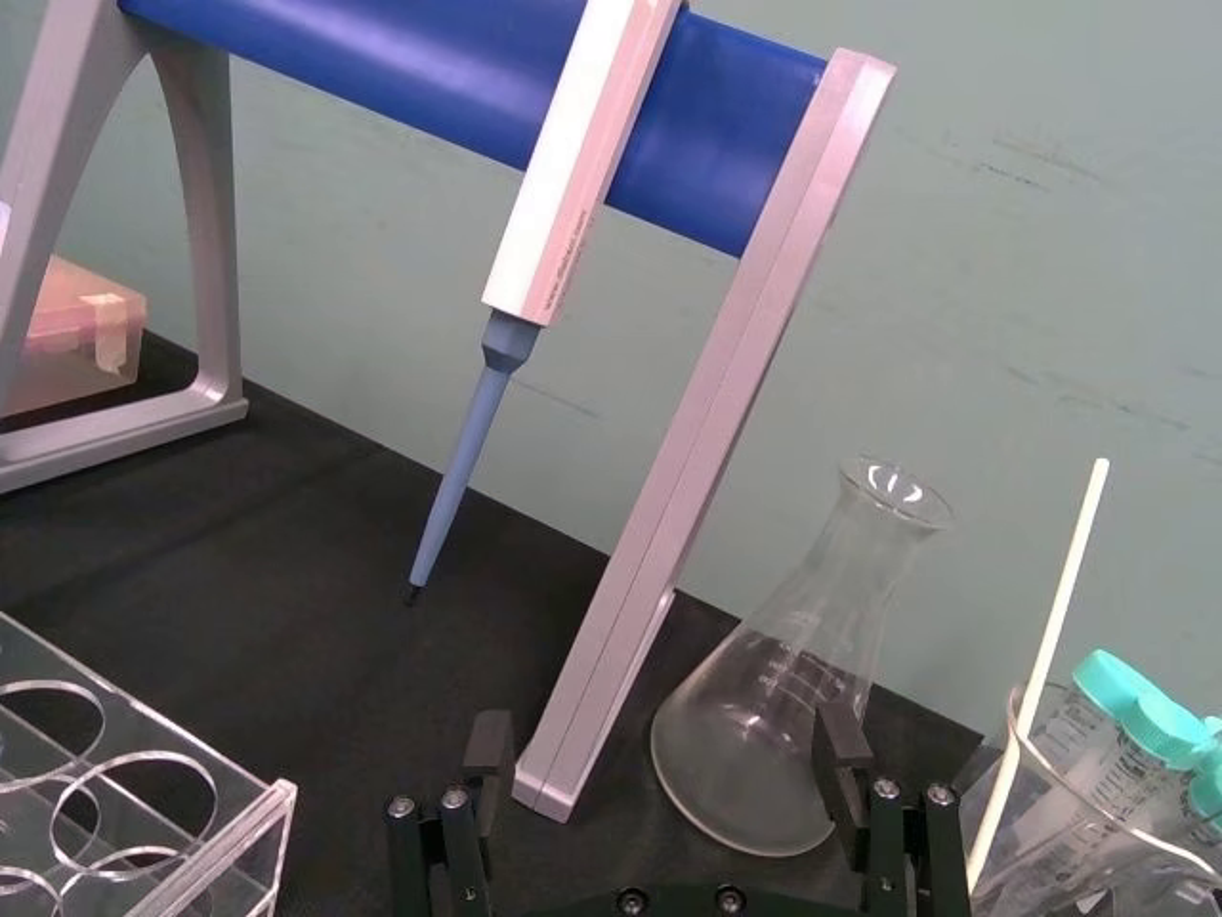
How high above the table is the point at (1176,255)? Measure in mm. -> 268
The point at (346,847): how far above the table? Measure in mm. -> 0
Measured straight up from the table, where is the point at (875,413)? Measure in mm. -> 78
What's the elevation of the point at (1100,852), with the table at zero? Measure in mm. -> 82
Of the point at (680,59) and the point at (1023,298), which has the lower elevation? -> point at (1023,298)
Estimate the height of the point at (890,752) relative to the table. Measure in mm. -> 0
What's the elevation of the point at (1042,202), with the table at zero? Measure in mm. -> 271
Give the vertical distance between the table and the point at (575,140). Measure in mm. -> 220
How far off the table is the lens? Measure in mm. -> 234
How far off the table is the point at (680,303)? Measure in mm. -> 101
